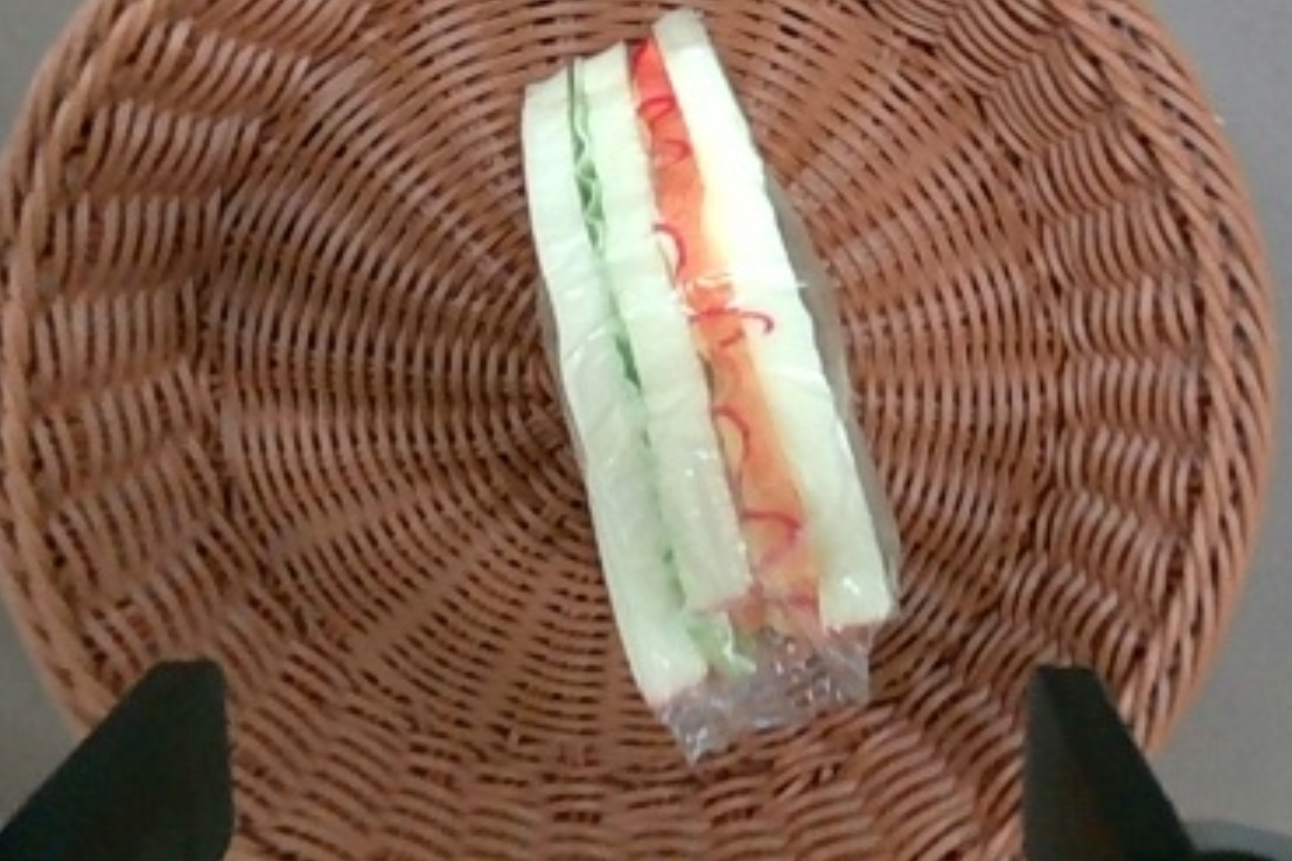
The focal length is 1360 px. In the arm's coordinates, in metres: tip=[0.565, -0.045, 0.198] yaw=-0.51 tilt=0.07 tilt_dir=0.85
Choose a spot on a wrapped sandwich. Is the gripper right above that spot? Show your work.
Wrapped sandwich: pixel (691, 362)
Spot straight below the gripper: (659, 508)
Gap right in the picture ≈ 0.006 m
Gap up in the picture ≈ 0.023 m
Picture right, in the arm's axes = (cos(yaw), sin(yaw)) = (cos(-0.51), sin(-0.51)) = (0.873, -0.488)
Picture up, in the arm's axes = (-sin(yaw), cos(yaw)) = (0.488, 0.873)
Move = gap right × picture right + gap up × picture up = 0.006 × (0.873, -0.488) + 0.023 × (0.488, 0.873) = (0.016, 0.017) m
New position = tip + move = (0.565, -0.045) + (0.016, 0.017) = (0.581, -0.028) m
Distance to move = √(0.016² + 0.017²) = 0.023 m
Lined up (within 0.02 m)? 0.023 ≥ 0.02, so no
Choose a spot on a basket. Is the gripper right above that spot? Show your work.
Basket: pixel (243, 341)
Spot straight below the gripper: (659, 508)
Gap right in the picture ≈ -0.109 m
Gap up in the picture ≈ 0.014 m
Picture right, in the arm's axes = (cos(yaw), sin(yaw)) = (cos(-0.51), sin(-0.51)) = (0.873, -0.488)
Picture up, in the arm's axes = (-sin(yaw), cos(yaw)) = (0.488, 0.873)
Move = gap right × picture right + gap up × picture up = -0.109 × (0.873, -0.488) + 0.014 × (0.488, 0.873) = (-0.088, 0.065) m
New position = tip + move = (0.565, -0.045) + (-0.088, 0.065) = (0.477, 0.020) m
Distance to move = √((-0.088)² + 0.065²) = 0.109 m
Lined up (within 0.02 m)? 0.109 ≥ 0.02, so no
